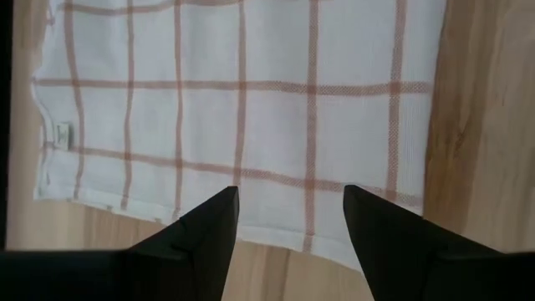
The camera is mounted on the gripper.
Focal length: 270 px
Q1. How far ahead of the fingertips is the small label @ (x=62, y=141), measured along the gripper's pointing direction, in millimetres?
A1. 164 mm

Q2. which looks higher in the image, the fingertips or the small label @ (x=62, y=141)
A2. The small label @ (x=62, y=141)

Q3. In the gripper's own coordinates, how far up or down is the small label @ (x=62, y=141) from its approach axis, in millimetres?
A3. Down: 27 mm

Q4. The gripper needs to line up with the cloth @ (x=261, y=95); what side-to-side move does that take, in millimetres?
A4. Left: 17 mm

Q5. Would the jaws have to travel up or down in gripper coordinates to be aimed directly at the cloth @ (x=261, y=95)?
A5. Up

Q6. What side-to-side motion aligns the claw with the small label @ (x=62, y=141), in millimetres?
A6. Left: 223 mm

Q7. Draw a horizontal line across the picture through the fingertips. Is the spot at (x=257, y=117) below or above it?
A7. Above

